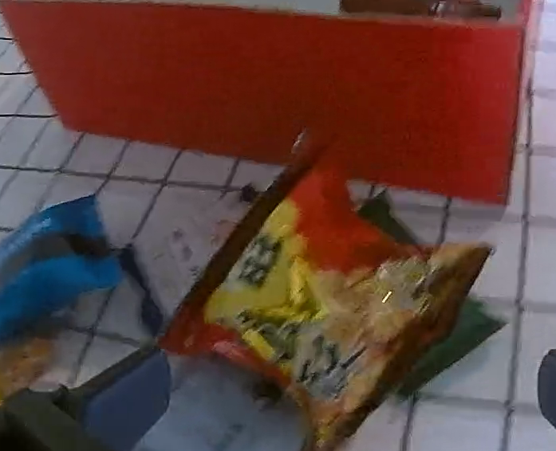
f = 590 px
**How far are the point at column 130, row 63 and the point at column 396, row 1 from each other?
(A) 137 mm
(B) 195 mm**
(A) 137 mm

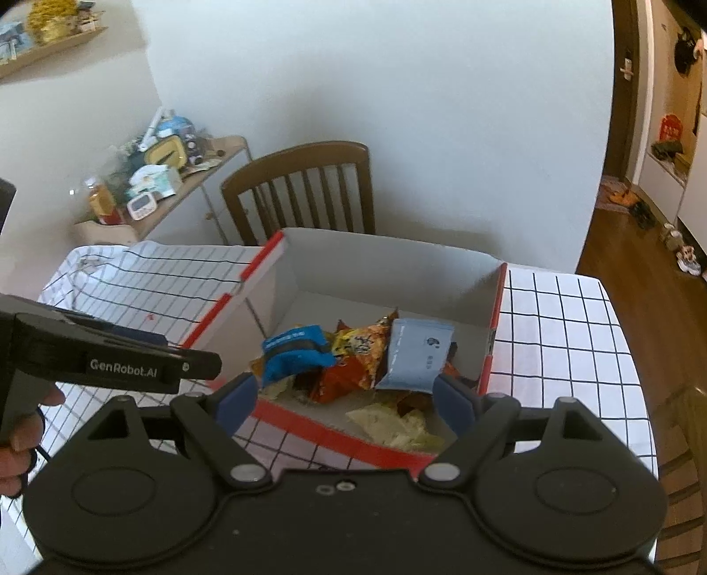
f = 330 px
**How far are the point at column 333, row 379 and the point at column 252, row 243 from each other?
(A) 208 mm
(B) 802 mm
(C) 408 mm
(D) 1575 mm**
(B) 802 mm

